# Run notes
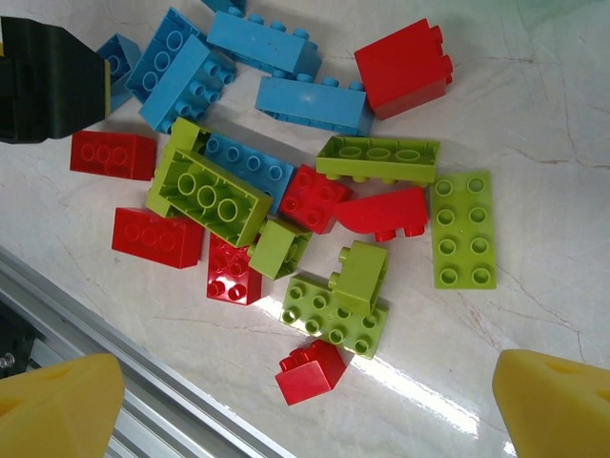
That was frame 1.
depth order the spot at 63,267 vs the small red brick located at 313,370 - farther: spot at 63,267
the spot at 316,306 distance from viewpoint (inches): 9.1
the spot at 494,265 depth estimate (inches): 7.7
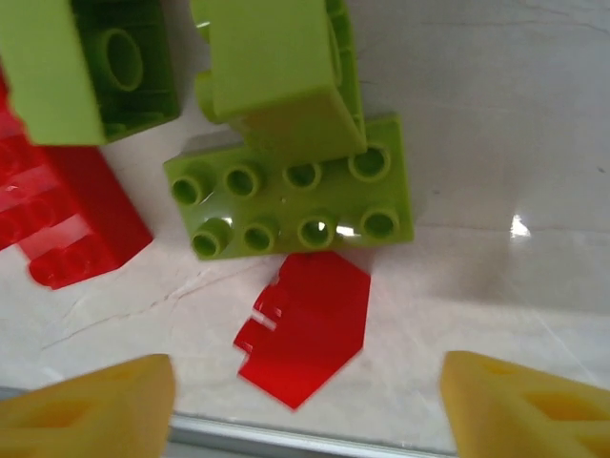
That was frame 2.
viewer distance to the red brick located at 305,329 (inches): 3.5
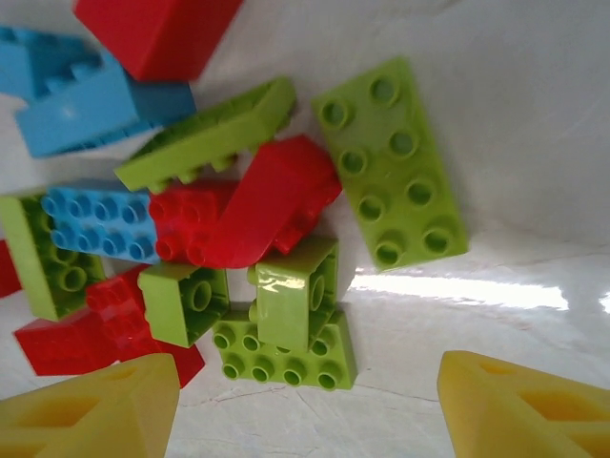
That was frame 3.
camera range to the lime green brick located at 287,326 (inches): 5.0
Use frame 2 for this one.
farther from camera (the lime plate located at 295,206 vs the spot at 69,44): lime plate located at 295,206
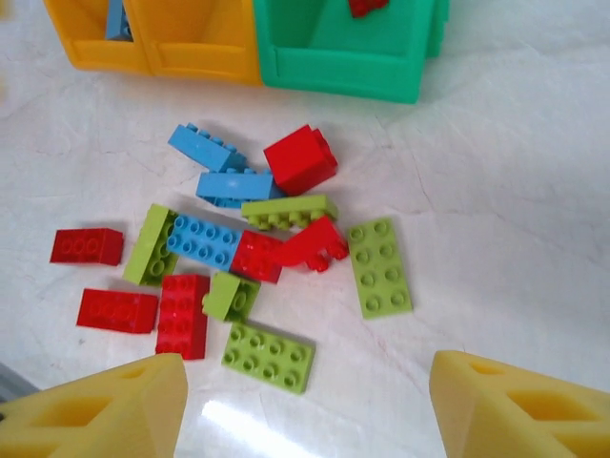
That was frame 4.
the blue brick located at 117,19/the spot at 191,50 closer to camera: spot at 191,50
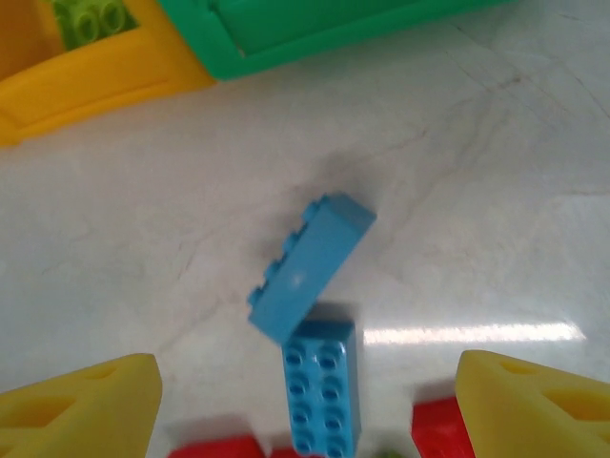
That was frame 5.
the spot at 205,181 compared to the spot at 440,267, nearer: spot at 440,267
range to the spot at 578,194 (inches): 5.4
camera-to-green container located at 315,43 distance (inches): 4.9
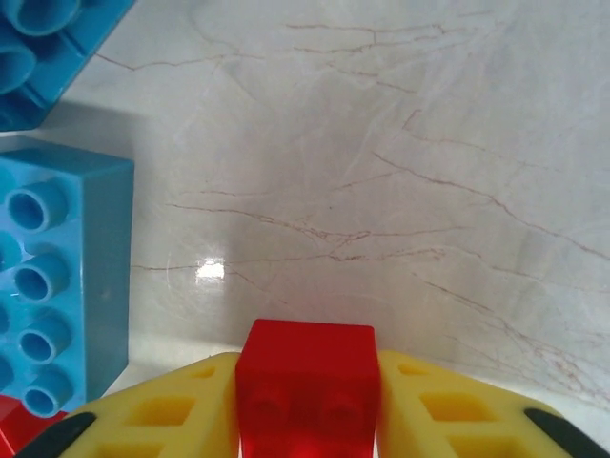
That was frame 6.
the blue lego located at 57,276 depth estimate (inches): 3.1
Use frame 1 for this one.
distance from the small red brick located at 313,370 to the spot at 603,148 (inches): 7.5
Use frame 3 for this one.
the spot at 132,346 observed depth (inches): 7.4
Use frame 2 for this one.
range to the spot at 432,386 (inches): 5.0
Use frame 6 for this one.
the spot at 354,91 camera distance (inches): 3.1
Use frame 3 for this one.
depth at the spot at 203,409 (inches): 8.4
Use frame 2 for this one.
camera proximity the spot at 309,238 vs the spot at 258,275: spot at 309,238
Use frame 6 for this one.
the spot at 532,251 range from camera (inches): 3.3
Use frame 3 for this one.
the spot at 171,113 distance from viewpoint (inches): 5.4
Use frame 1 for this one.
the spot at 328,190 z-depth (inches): 8.6
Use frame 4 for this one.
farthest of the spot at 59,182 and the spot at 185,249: spot at 59,182
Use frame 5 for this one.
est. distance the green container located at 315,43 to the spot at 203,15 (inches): 1.4
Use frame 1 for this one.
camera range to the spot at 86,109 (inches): 8.9
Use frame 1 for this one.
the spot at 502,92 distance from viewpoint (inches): 7.9
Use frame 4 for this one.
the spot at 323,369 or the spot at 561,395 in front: spot at 561,395
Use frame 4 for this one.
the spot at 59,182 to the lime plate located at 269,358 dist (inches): 12.2
